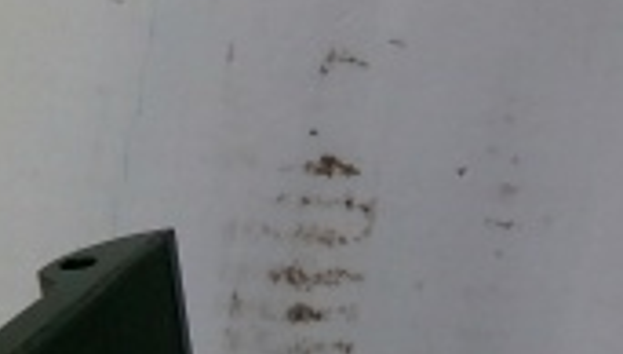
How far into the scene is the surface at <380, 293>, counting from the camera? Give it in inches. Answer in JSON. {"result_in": 9.5}
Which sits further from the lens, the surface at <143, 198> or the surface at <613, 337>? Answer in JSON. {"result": "surface at <143, 198>"}
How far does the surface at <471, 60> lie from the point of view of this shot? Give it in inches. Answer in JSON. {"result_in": 9.6}
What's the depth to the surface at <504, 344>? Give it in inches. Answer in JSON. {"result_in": 9.1}
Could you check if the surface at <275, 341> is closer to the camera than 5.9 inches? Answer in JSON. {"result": false}
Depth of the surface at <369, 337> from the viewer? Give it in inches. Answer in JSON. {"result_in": 9.4}
